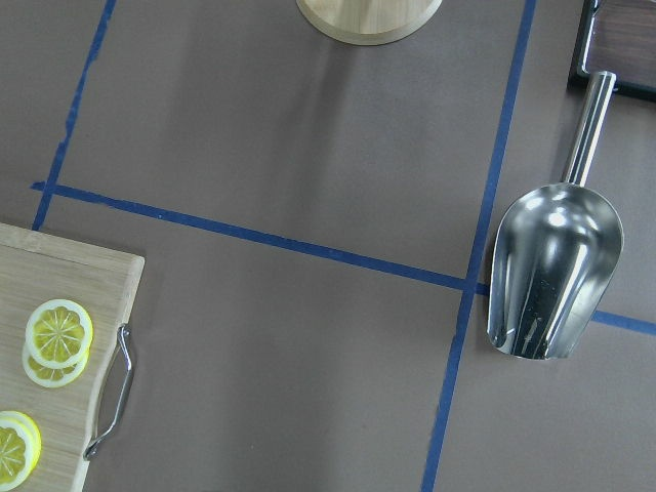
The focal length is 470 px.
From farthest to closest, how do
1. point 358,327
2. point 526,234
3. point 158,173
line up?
point 158,173
point 358,327
point 526,234

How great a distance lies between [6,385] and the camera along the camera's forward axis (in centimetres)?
41.2

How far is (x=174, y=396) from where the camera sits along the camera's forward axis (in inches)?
16.44

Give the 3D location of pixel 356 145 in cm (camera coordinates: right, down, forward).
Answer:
(2.5, -9.2, 44.0)

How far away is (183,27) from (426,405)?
0.422 meters

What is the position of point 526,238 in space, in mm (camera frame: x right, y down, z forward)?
(161, -5, 387)

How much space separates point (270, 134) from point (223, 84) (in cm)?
6.8

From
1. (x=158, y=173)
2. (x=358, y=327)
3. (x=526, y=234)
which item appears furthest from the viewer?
(x=158, y=173)

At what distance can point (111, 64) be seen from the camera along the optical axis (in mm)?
464

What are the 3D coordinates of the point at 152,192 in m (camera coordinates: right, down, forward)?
(-0.166, -0.049, 0.444)

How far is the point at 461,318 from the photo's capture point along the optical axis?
414mm

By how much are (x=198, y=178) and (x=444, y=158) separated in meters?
0.229

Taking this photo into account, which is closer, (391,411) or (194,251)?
(391,411)

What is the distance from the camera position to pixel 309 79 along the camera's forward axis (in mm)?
451

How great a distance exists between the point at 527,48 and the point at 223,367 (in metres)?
0.405

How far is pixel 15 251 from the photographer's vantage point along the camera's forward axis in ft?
1.406

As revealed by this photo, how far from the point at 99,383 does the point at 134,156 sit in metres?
0.209

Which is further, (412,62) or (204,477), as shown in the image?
(412,62)

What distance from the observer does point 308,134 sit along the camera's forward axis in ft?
1.457

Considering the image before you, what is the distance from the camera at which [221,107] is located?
0.452m

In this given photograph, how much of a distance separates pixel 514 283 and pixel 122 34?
0.437 m

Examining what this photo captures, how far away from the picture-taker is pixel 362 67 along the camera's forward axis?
450 millimetres
